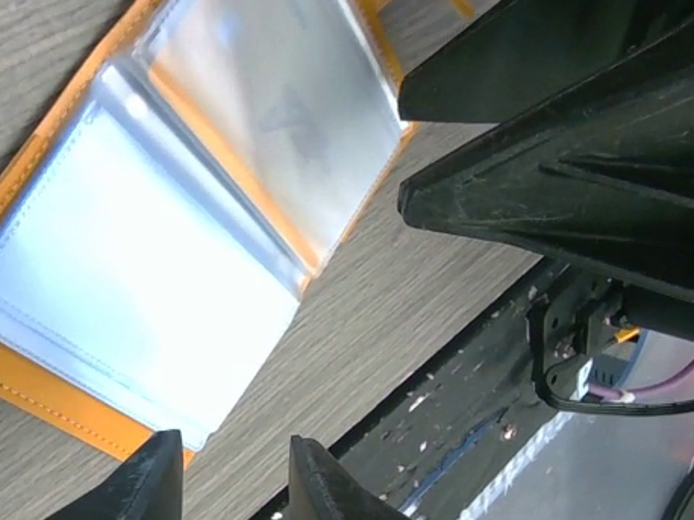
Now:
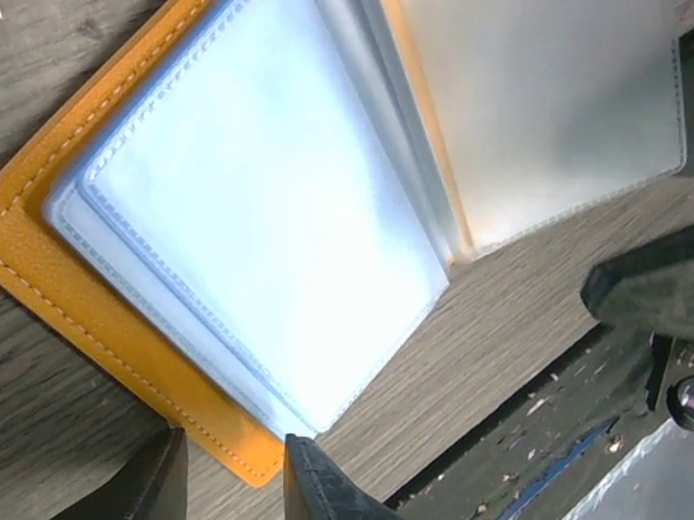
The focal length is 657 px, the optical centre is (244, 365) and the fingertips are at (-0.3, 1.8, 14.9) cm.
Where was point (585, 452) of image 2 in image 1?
[479, 441]
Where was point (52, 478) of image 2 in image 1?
out of view
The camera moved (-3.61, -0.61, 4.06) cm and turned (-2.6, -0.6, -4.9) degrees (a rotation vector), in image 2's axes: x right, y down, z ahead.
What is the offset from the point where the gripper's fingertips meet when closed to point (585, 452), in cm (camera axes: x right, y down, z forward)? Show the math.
Match in image 1: (479, 441)
Lens distortion: small
With the camera's turn undone = (479, 441) rotated by (2.6, 0.6, 4.9) degrees = (480, 431)
Shift in x = 480 − 585 = -105 px
Pixels from centre = 480 − 244 = 236 px
Depth = (focal length × move right − pixels from centre × move ahead) / shift = (657 × (-3.61) − 236 × 4.06) / (-105) = (-2371.77 − 958.16) / (-105) = -3329.93 / (-105) = 31.7 cm
Right of the camera = (x − centre x) × depth / focal length = (585 − 244) × 31.7 / 657 = 16.5 cm
Down from the camera = (y − centre y) × depth / focal length = (452 − 365) × 31.7 / 657 = 4.2 cm
Offset = (right, down, depth) − fingertips = (16.5, 4.2, 31.7) − (-0.3, 1.8, 14.9) = (16.8, 2.4, 16.8) cm
Is that point where the fingertips would close? no
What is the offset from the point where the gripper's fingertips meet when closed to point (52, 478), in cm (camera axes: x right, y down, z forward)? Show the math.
Match in image 1: out of view, so can't triangulate
Depth ≈ 13.6 cm
Right of the camera = (x − centre x) × depth / focal length = (52 − 244) × 13.6 / 657 = -4.0 cm
Down from the camera = (y − centre y) × depth / focal length = (478 − 365) × 13.6 / 657 = 2.3 cm
Offset = (right, down, depth) − fingertips = (-4.0, 2.3, 13.6) − (-0.3, 1.8, 14.9) = (-3.7, 0.5, -1.3) cm
Is that point where the fingertips would close? maybe
